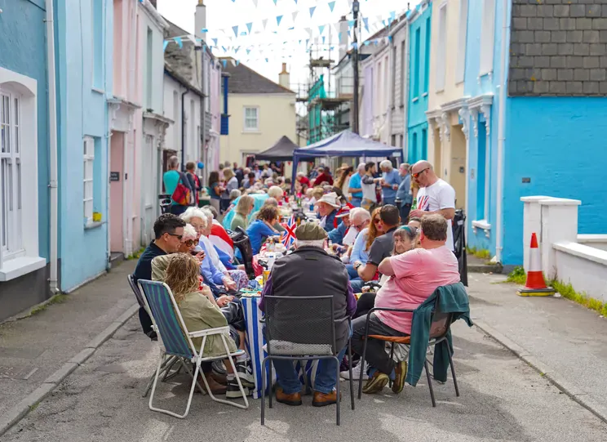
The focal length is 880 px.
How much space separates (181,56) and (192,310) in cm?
2929

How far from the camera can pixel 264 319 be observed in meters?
6.60

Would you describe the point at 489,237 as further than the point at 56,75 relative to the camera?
Yes

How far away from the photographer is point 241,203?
1287 cm

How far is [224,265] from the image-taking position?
995cm

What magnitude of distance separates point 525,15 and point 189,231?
30.2 ft

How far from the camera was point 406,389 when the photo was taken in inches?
289

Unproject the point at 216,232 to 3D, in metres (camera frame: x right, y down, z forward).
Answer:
(-1.02, 0.13, 10.30)

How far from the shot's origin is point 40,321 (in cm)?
1015

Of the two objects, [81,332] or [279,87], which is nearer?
[81,332]

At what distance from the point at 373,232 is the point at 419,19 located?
55.3 ft

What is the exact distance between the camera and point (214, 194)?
25328 millimetres

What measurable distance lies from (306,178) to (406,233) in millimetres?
20115

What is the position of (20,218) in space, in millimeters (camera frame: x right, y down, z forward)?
(-3515, -30, 10938)

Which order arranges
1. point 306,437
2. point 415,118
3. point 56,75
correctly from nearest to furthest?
point 306,437, point 56,75, point 415,118

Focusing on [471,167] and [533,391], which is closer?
[533,391]

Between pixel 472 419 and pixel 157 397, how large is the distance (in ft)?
8.01

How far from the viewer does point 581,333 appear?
967 centimetres

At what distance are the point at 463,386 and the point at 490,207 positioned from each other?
364 inches

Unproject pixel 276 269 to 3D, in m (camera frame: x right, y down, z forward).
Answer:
(-0.20, 0.36, 6.49)

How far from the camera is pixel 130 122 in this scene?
17578 millimetres

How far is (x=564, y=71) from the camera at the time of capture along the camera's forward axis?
49.4ft

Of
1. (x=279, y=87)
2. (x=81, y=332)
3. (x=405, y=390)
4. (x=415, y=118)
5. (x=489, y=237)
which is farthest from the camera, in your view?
(x=279, y=87)
